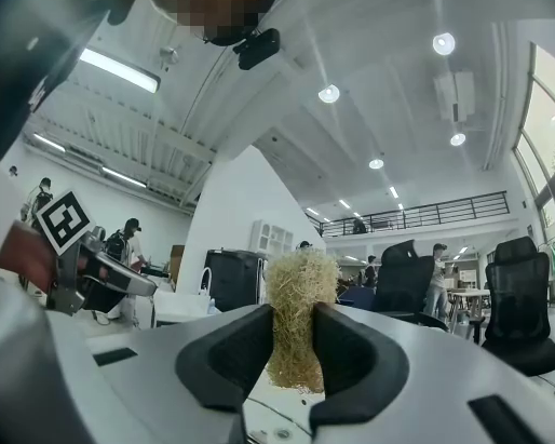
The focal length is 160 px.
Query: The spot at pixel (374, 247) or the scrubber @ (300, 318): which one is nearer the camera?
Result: the scrubber @ (300, 318)
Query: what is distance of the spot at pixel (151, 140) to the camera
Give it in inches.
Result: 94.0in
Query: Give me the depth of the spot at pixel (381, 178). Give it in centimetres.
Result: 491.2cm
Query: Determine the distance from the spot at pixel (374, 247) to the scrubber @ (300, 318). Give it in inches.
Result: 235.4in
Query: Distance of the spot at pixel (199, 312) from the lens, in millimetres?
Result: 1041mm
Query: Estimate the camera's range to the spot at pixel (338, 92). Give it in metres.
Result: 2.952m
